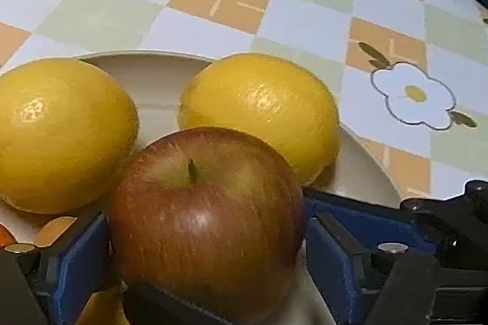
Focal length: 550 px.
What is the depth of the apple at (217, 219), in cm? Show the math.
Physical size ≈ 5.1 cm
Edge pixels: (118, 183), (299, 249)
Apparent size = √((299 − 118)² + (249 − 183)²) = 193 px
Depth = focal length × physical size ÷ apparent size = 550 × 5.1 ÷ 193 = 14.5 cm
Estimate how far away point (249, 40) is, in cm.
31.7
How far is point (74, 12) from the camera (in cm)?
30.5
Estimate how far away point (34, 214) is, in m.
0.198
